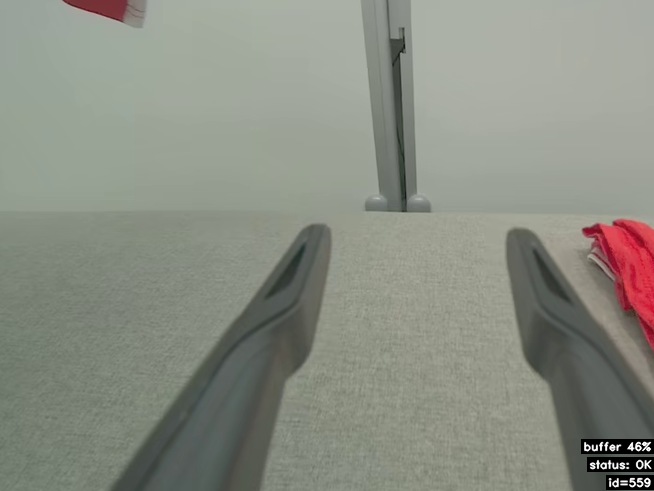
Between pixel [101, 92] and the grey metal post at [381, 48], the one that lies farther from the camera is pixel [101, 92].
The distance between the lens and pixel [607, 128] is 55.8 centimeters.
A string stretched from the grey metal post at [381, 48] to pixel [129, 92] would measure 41.5 centimeters.
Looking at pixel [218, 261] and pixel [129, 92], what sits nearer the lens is pixel [218, 261].
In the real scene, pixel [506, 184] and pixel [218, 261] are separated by 46.0 centimeters, point to point.
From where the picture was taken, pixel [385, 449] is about 21.8 centimeters away.
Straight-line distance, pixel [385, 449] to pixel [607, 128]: 56.4 centimeters.
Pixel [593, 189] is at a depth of 61.1 centimeters.
